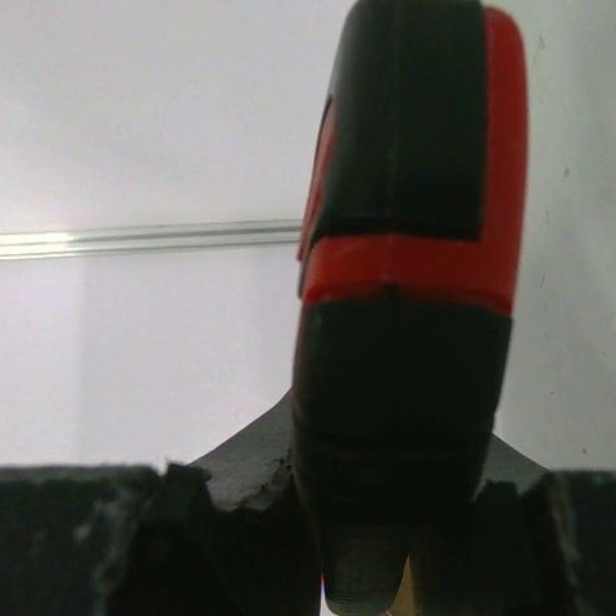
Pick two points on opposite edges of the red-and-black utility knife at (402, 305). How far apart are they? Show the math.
Physical span ≈ 1.9 cm
Opposite edges: (301, 295), (510, 317)
Apparent span = √((510 − 301)² + (317 − 295)²) = 210 px
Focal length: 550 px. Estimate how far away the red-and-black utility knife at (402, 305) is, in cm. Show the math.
Distance = focal length × physical span ÷ apparent span = 550 × 1.9 ÷ 210 = 5.0 cm
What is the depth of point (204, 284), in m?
0.834
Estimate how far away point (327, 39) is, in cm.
49.7
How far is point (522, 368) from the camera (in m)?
0.329
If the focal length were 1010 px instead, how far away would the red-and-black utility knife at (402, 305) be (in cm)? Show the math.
Distance = focal length × physical span ÷ apparent span = 1010 × 1.9 ÷ 210 = 9.1 cm
